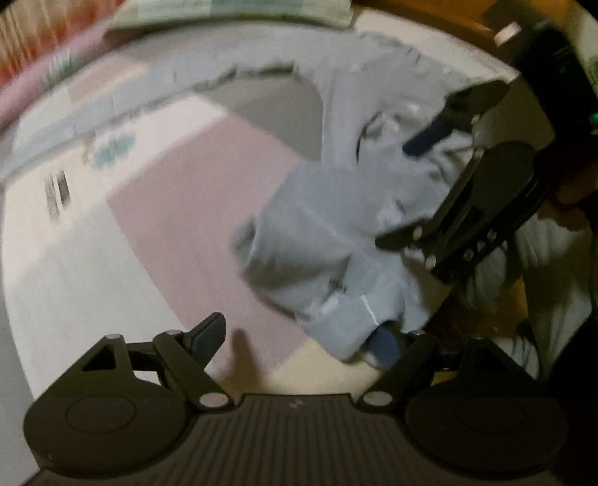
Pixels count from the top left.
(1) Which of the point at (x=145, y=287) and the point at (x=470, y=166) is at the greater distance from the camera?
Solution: the point at (x=145, y=287)
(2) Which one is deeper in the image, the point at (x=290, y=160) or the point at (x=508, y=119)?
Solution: the point at (x=290, y=160)
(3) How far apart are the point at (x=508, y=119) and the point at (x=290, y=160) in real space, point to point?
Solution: 188 millimetres
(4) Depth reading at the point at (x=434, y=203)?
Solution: 222 millimetres
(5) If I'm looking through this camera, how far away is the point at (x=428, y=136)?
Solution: 212 millimetres
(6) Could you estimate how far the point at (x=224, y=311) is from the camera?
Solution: 184 millimetres
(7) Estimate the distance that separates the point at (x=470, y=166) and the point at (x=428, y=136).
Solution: 96 millimetres
